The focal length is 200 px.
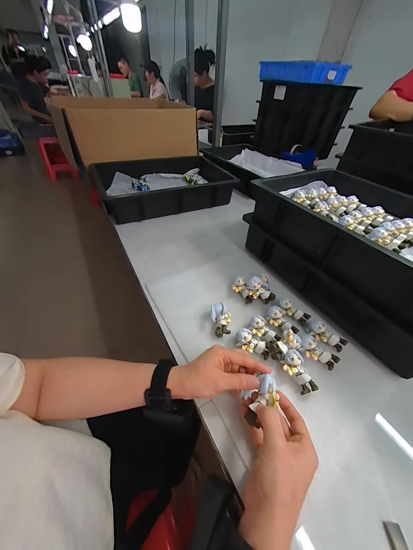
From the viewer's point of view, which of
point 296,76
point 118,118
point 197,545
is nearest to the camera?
point 197,545

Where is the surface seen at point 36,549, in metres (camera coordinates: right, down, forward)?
(-0.132, 0.212, 0.153)

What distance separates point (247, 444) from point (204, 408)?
68 millimetres

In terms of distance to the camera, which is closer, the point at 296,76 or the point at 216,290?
the point at 216,290

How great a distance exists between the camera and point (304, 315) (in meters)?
0.385

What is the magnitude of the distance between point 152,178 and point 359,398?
2.927 feet

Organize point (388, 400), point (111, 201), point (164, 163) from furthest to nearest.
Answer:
point (164, 163), point (111, 201), point (388, 400)

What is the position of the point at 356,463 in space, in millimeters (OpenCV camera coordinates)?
(189, 237, 249)

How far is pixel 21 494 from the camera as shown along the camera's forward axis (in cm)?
15.7

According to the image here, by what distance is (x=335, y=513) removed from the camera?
0.223 metres

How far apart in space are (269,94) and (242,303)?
1166 mm

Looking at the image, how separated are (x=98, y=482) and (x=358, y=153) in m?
0.984

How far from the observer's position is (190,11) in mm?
882

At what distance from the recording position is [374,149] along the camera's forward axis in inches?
23.77

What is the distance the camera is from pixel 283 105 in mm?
976

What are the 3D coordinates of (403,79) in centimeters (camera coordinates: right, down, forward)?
(78.4, -77.9, 78.7)

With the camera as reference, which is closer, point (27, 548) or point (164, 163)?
point (27, 548)

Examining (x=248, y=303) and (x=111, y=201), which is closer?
(x=248, y=303)

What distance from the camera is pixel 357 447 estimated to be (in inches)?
10.23

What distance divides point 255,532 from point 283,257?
42.7 cm

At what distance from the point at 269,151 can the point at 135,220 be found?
3.127ft

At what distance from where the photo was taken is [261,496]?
0.184 meters

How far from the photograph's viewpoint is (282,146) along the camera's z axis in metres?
1.072
